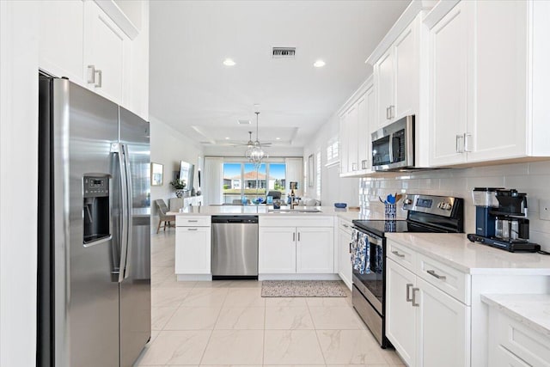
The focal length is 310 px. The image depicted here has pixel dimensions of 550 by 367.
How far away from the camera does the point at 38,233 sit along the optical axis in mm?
1263

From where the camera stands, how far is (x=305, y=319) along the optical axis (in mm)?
2885

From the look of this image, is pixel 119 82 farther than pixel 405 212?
No

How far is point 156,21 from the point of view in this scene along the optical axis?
9.56 feet

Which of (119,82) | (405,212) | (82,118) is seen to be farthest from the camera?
(405,212)

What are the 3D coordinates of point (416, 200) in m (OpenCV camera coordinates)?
(1.28, 0.16, 2.80)

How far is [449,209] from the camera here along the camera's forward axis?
91.4 inches

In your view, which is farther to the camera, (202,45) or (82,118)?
(202,45)

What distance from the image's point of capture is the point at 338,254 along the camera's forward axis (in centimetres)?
391

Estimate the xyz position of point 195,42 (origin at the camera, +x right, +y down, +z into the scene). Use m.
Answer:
(-0.86, -1.52, 3.34)

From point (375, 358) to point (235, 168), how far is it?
1108cm

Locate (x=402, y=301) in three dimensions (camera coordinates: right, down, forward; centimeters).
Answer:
(83, 76, 200)

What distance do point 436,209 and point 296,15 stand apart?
6.84ft

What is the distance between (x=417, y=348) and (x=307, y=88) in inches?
159

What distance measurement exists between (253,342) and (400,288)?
4.05 feet

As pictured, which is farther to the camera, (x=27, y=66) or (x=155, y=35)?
(x=155, y=35)

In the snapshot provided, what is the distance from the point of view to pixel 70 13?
5.11 ft

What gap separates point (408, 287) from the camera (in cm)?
190

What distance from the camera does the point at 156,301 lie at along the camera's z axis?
333 cm

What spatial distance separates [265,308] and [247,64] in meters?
2.91

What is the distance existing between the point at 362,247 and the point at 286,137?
839 centimetres

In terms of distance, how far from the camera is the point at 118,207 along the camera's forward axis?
68.7 inches

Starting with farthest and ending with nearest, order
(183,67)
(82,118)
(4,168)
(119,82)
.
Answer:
(183,67) > (119,82) > (82,118) > (4,168)
